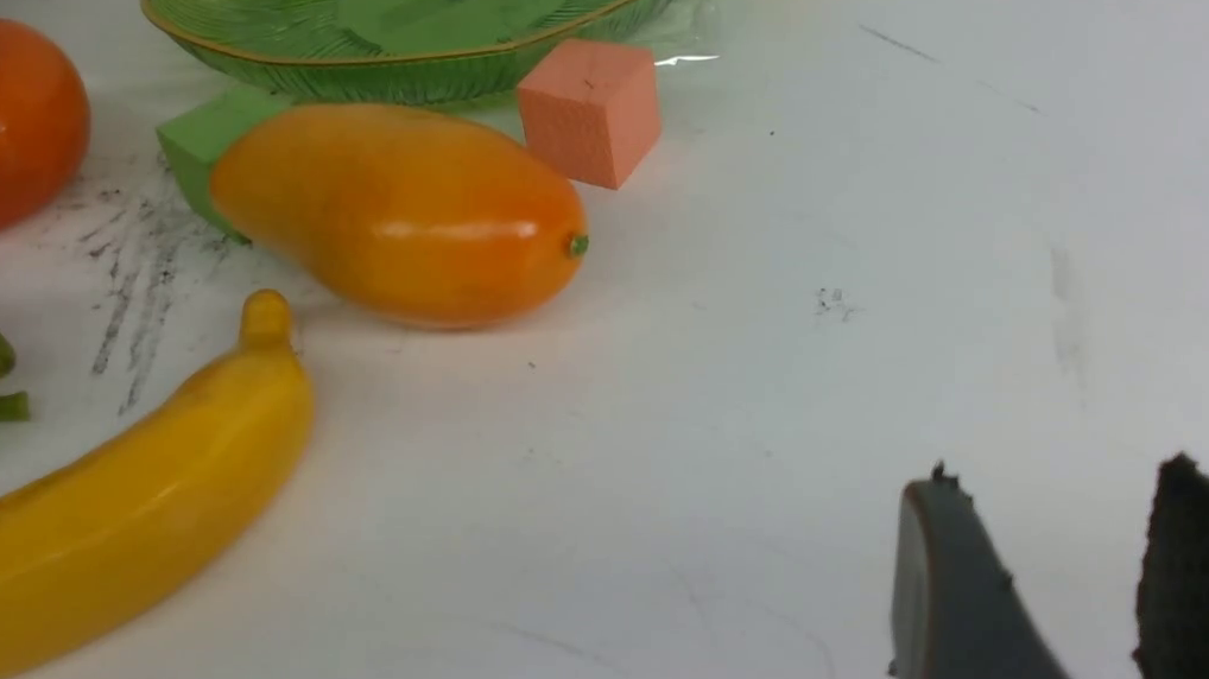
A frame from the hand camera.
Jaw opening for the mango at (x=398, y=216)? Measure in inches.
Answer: 2.4 inches
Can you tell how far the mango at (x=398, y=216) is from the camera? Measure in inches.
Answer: 11.3 inches
